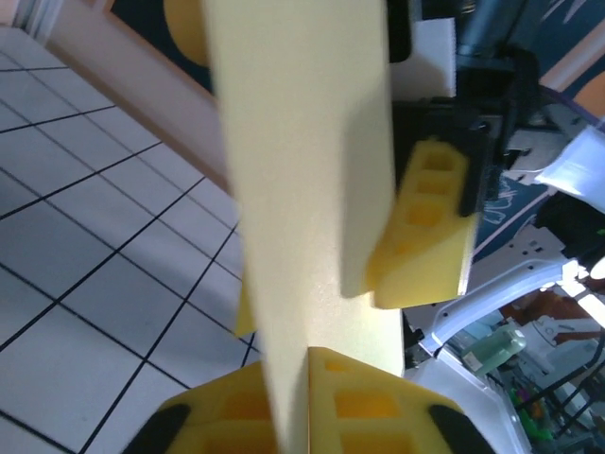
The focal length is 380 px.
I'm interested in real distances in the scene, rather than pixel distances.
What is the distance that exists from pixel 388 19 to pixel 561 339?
1.435 metres

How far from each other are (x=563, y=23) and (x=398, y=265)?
706 mm

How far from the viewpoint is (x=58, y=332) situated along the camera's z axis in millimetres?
334

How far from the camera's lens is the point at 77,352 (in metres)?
0.334

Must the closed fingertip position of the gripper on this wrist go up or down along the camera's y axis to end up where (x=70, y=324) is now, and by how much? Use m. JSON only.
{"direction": "down", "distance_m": 0.055}

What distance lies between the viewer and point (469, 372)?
33.43 inches

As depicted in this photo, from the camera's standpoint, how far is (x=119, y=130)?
626 millimetres

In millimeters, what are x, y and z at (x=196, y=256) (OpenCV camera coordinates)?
(-149, 39, 531)

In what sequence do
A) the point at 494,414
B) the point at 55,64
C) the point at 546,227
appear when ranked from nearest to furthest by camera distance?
1. the point at 546,227
2. the point at 55,64
3. the point at 494,414

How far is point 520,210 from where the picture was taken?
2.166ft

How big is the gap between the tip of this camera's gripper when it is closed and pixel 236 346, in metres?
0.394

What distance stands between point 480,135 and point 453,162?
0.052 ft

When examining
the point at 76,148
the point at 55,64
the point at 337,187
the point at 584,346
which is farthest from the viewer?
the point at 584,346

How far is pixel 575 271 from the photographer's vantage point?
15.75 inches

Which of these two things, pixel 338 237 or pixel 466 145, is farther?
pixel 466 145

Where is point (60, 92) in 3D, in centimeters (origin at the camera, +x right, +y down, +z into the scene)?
(-38.4, -21.9, 59.2)

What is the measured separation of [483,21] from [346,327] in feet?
0.573

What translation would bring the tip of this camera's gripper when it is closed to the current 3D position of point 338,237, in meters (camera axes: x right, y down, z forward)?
(0.010, -0.032, 0.018)

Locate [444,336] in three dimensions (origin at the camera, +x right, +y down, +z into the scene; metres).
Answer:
(0.174, 0.129, 0.449)

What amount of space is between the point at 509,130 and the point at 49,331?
0.382 m

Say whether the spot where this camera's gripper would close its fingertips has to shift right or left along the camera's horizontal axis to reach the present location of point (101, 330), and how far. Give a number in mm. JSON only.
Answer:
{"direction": "left", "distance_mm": 197}

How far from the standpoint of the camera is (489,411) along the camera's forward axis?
78.2 centimetres

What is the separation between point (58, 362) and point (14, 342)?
3.7 centimetres

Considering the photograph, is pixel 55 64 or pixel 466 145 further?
pixel 55 64

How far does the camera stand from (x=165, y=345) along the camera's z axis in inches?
15.69

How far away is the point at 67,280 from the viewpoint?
0.376 meters
